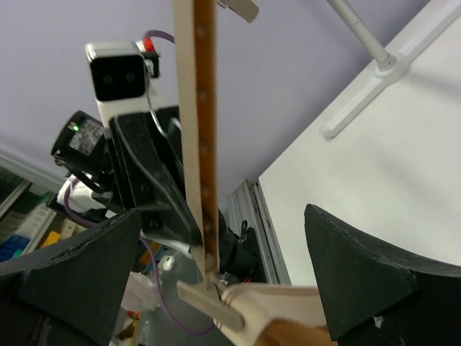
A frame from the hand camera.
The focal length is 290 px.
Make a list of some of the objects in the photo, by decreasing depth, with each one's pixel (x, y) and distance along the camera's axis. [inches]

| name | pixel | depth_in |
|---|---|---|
| blue plastic object | [15, 243] | 78.1 |
| white metal stand | [390, 69] | 21.7 |

